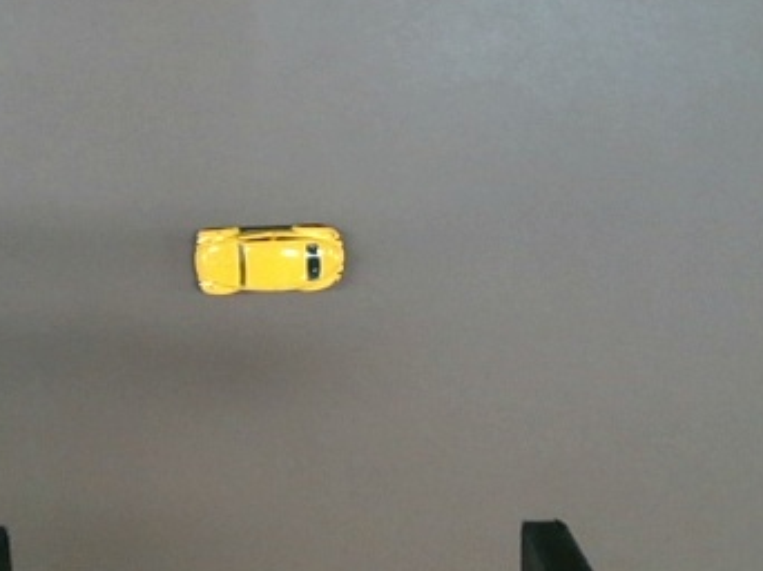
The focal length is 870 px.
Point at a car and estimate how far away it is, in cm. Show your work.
Position in the image: (235, 257)
Edges: (195, 261), (342, 257)
Size in pixels = sqrt((342 - 195)^2 + (261 - 257)^2) = 147 px
Actual size ≈ 10.3 cm
Depth = focal length * actual size / size in pixels = 870 * 10.3 / 147 = 61.0 cm
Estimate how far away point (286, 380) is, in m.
0.650
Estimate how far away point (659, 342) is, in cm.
62.5
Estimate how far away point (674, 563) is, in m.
0.648
